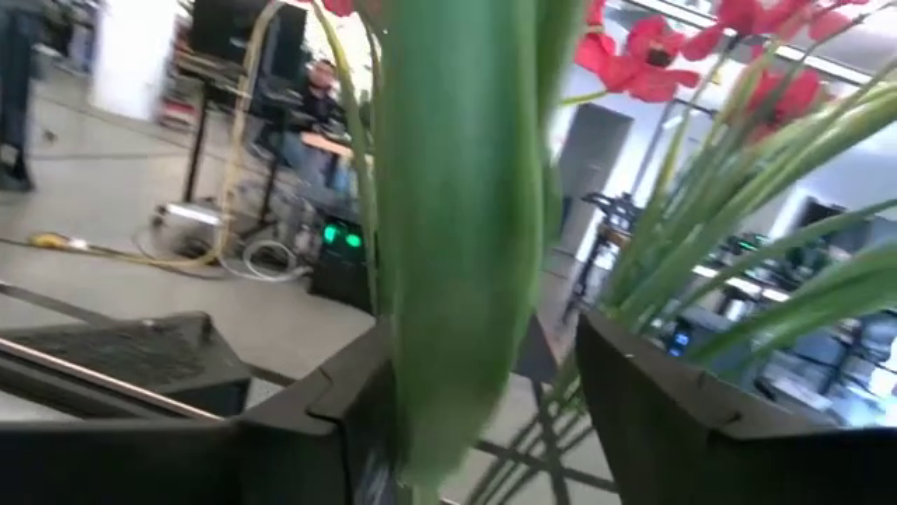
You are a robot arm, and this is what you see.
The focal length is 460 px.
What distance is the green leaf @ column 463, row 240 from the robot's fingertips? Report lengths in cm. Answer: Around 3.9 cm
